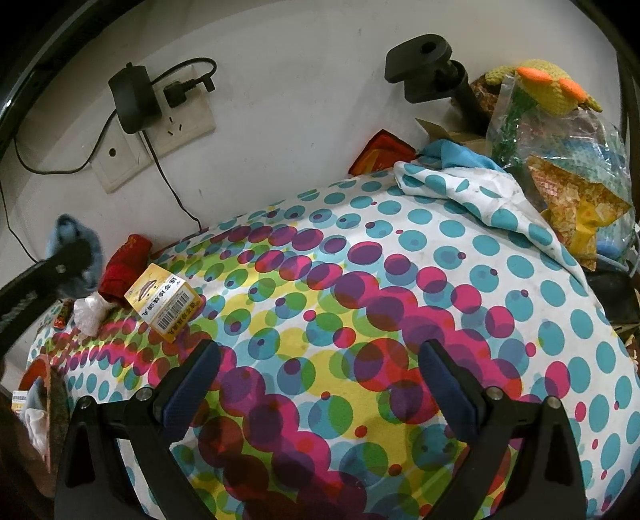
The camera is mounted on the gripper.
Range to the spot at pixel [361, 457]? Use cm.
9.6 cm
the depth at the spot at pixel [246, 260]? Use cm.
23.1 cm
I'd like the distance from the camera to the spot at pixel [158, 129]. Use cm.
19.5 cm
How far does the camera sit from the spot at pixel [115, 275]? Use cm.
20.7 cm
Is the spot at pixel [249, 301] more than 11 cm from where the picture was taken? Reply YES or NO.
YES
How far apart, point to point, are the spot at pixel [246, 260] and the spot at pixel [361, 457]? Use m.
0.193 m
